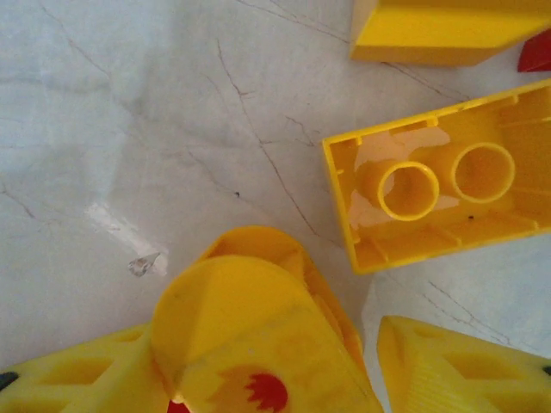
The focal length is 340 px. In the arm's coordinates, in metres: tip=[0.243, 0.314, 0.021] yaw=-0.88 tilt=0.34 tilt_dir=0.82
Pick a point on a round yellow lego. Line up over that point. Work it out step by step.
Round yellow lego: at (250, 310)
Where the gripper would land: (276, 335)
Gap right in the image: about -0.004 m
Gap up in the image: about 0.017 m
Image right, in the arm's axes = (cos(yaw), sin(yaw)) = (cos(-0.88), sin(-0.88)) = (0.637, -0.771)
Image up, in the arm's axes = (-sin(yaw), cos(yaw)) = (0.771, 0.637)
Move = gap right * image right + gap up * image up = -0.004 * (0.637, -0.771) + 0.017 * (0.771, 0.637) = (0.011, 0.014) m
Target = tip + move = (0.243, 0.314) + (0.011, 0.014) = (0.254, 0.328) m
Length of the move = sqrt(0.011^2 + 0.014^2) = 0.018 m
Lined up already (within 0.02 m)? 0.018 < 0.02, so yes
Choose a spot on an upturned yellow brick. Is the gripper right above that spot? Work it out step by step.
Upturned yellow brick: at (439, 172)
Where the gripper would land: (276, 335)
Gap right in the image: about 0.038 m
Gap up in the image: about 0.044 m
Image right, in the arm's axes = (cos(yaw), sin(yaw)) = (cos(-0.88), sin(-0.88)) = (0.637, -0.771)
Image up, in the arm's axes = (-sin(yaw), cos(yaw)) = (0.771, 0.637)
Move = gap right * image right + gap up * image up = 0.038 * (0.637, -0.771) + 0.044 * (0.771, 0.637) = (0.058, -0.001) m
Target = tip + move = (0.243, 0.314) + (0.058, -0.001) = (0.301, 0.313) m
Length of the move = sqrt(0.058^2 + (-0.001)^2) = 0.058 m
Lined up (within 0.02 m)? 0.058 >= 0.02, so no
